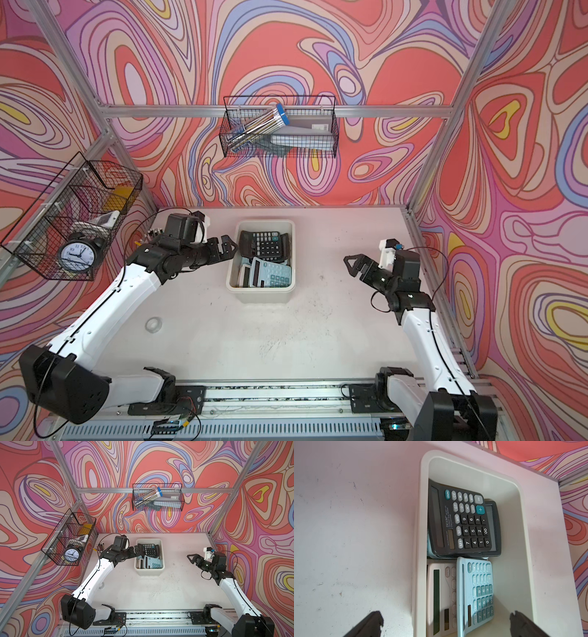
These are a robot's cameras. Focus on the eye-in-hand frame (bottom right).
Q1. Which way is the blue calculator at 479,598 from the gripper, left or right? Tell me briefly.
A1. My answer: right.

Q2. right shift needed to reach the black calculator at 462,522?
A2. Yes

Q3. Along the approach vector, what's the offset from the TCP to the blue calculator at 479,598? (Unit: inches) Tell me briefly.
A3. That'd be 5.3 inches.

